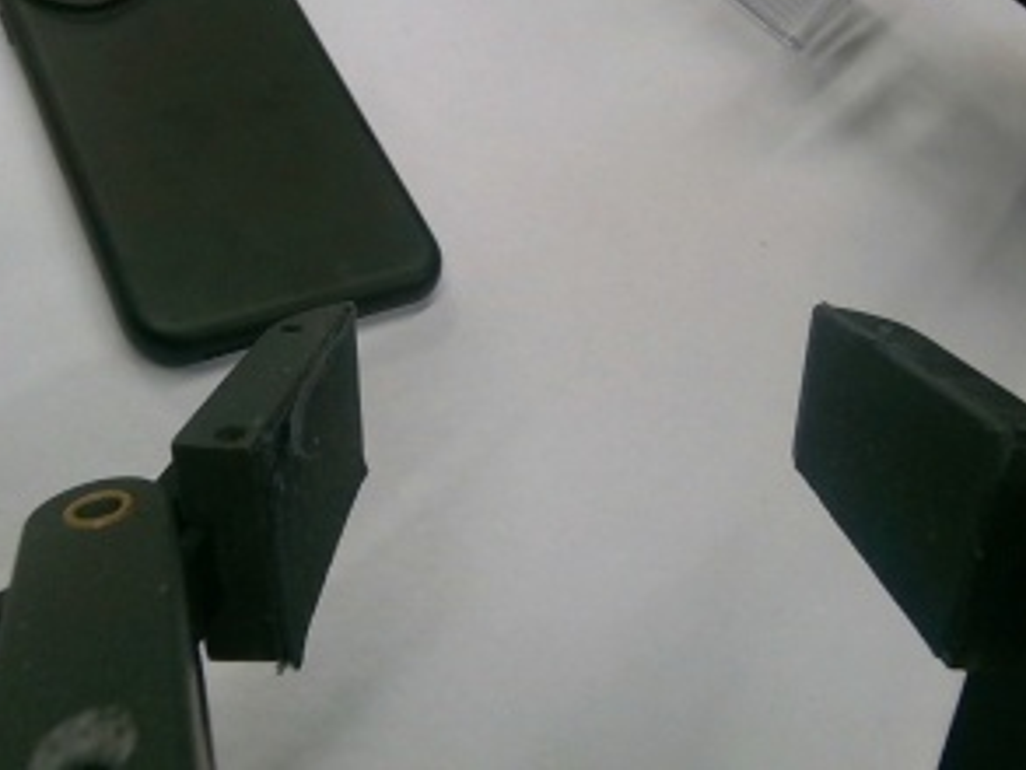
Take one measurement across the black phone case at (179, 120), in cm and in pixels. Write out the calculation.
True size ≈ 7.6 cm
Opposite edges: (64, 166), (328, 61)
Size in pixels = √((328 − 64)² + (166 − 61)²) = 284 px
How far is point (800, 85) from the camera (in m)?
0.326
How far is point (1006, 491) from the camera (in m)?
0.072
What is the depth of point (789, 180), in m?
0.288
